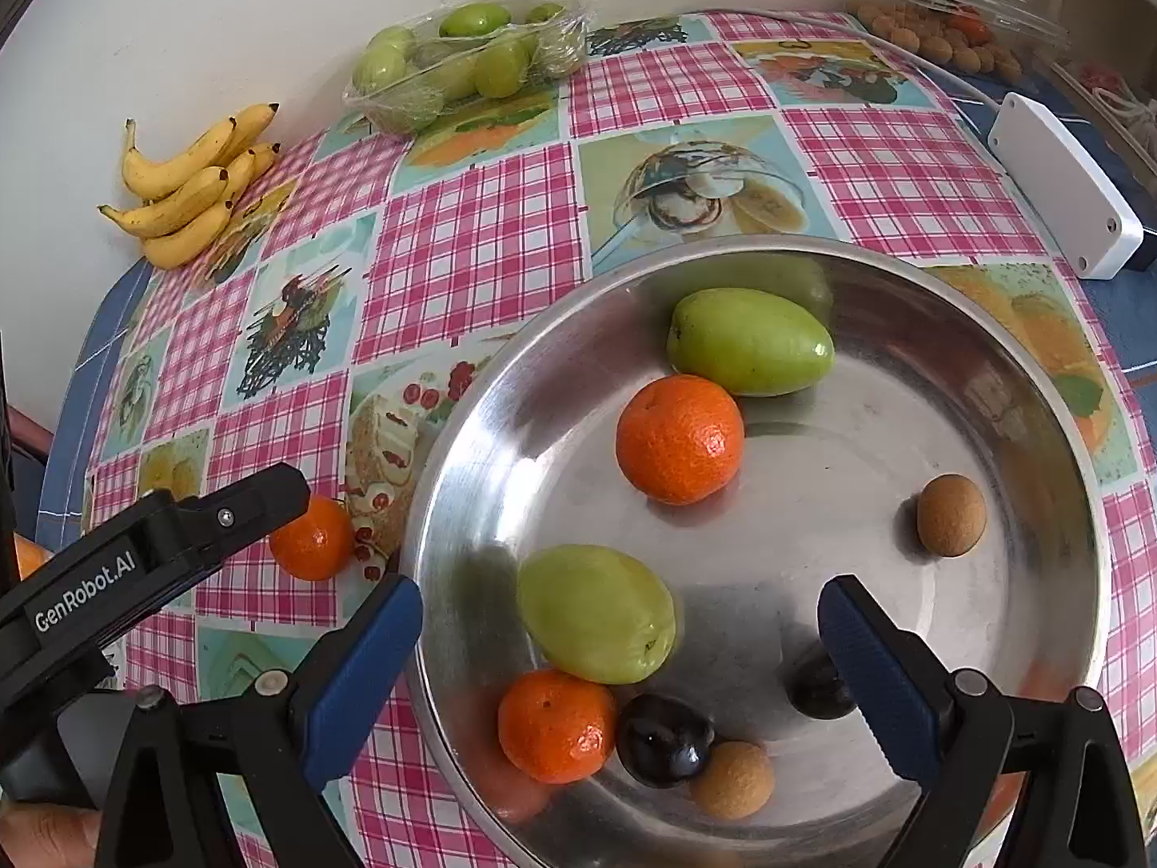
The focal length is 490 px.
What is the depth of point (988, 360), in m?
0.135
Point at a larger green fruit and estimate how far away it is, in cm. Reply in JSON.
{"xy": [594, 608], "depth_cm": 12.5}
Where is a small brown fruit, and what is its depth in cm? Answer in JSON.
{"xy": [949, 506], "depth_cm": 12.9}
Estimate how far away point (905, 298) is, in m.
0.149
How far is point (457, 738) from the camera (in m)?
0.125
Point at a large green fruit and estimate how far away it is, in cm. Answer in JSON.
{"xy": [759, 344], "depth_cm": 14.8}
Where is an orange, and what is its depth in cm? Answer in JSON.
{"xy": [679, 442], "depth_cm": 14.0}
